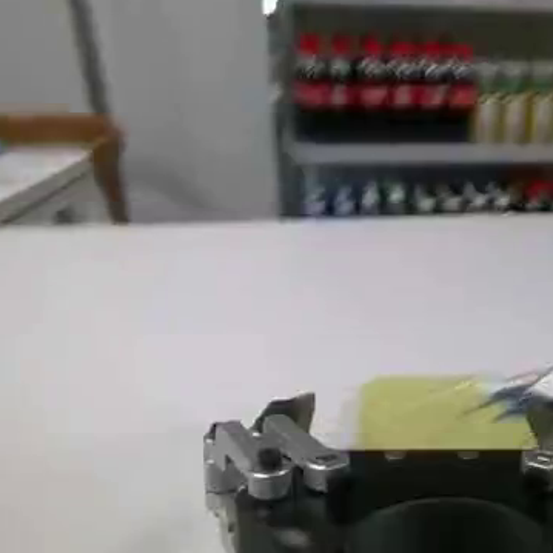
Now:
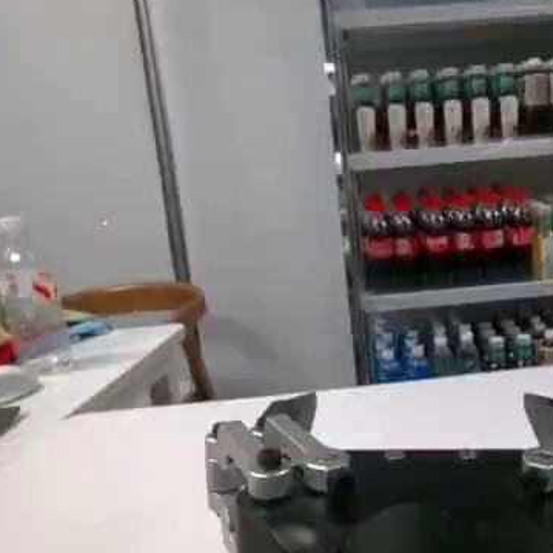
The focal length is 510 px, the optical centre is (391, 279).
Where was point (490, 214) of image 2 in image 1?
[433, 70]
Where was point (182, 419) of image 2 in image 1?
[74, 240]
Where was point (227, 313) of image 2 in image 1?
[151, 155]
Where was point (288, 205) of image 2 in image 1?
[220, 39]
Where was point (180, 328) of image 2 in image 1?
[87, 156]
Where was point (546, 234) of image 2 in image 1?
[487, 98]
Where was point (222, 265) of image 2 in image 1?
[145, 101]
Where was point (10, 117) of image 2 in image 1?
out of view
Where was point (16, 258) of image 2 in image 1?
out of view
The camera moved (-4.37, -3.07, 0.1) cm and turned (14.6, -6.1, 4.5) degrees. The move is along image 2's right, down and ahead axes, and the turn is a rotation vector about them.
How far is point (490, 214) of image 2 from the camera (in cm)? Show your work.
In image 1: (433, 70)
Lens distortion: small
Without the rotation = (433, 70) rotated by (-14.6, 6.1, -4.5) degrees = (473, 204)
Parallax in x = 473 - 490 = -17 px
Pixels from centre = 473 - 391 = 82 px
Depth = (focal length * move right - pixels from centre * move ahead) / parallax = (510 * (-4.37) - 82 * 0.1) / (-17) = (-2228.7 - 8.2) / (-17) = -2236.9 / (-17) = 131.6 cm
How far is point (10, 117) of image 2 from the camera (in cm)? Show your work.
In image 1: out of view, so can't triangulate
Estimated depth: about 173.0 cm
